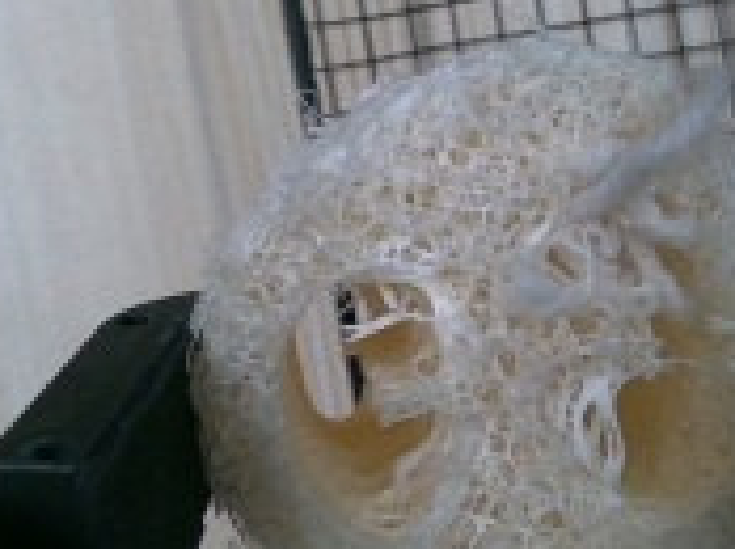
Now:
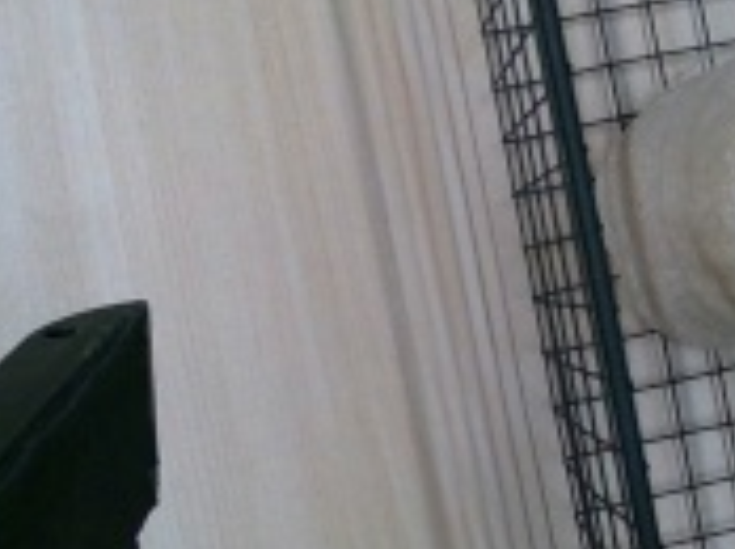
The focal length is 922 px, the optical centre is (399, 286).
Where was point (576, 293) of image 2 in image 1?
hidden
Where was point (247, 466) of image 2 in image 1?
hidden
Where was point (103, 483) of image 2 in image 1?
on the gripper
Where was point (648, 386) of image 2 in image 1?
hidden
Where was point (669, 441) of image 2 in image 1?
hidden
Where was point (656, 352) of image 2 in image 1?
hidden
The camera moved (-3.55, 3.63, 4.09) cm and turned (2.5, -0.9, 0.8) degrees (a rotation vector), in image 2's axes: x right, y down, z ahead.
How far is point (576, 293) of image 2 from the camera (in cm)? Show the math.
Match in image 1: hidden, so can't triangulate
Estimated depth: about 22.9 cm
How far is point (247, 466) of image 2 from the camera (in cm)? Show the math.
Match in image 1: hidden, so can't triangulate
Estimated depth: about 22.5 cm
